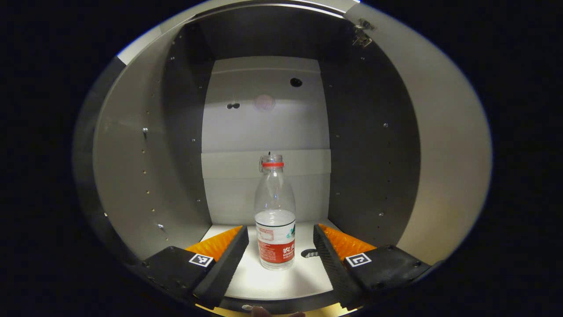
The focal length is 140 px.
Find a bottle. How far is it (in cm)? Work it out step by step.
Position in the image: (274, 200)
Endpoints: (254, 211), (295, 211)
Span in the image = 295 - 254 = 41 px
True span ≈ 5.8 cm
Depth = focal length · true span / span in the image = 140 · 5.8 / 41 = 19.8 cm
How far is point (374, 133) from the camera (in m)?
0.187
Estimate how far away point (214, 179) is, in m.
0.327
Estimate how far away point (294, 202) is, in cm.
20.1
